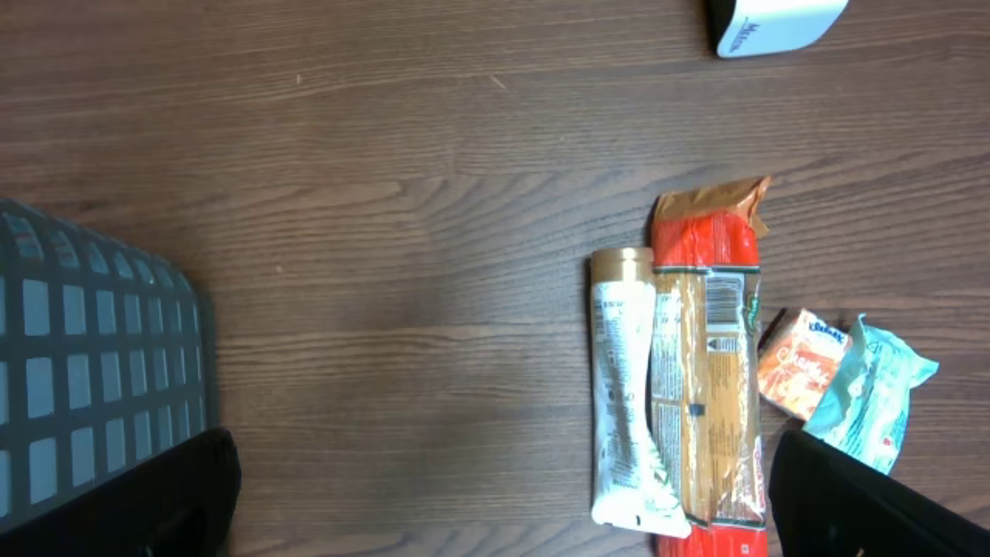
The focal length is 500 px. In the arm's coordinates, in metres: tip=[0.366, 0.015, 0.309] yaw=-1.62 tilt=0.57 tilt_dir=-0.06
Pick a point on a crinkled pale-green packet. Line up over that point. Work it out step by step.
Crinkled pale-green packet: at (857, 420)
Going straight down, the gripper lands at: (492, 365)
Error right in the picture ≈ 0.273 m
Error up in the picture ≈ -0.037 m
Picture right, in the arm's axes = (cos(yaw), sin(yaw)) = (cos(-1.62), sin(-1.62)) = (-0.049, -0.999)
Picture up, in the arm's axes = (-sin(yaw), cos(yaw)) = (0.999, -0.049)
Move = error right * picture right + error up * picture up = 0.273 * (-0.049, -0.999) + (-0.037) * (0.999, -0.049) = (-0.050, -0.271) m
Goal = tip + move = (0.366, 0.015) + (-0.050, -0.271) = (0.316, -0.256) m
Distance to move = sqrt((-0.050)^2 + (-0.271)^2) = 0.276 m
Lined up already (within 0.02 m)? 0.276 >= 0.02, so no
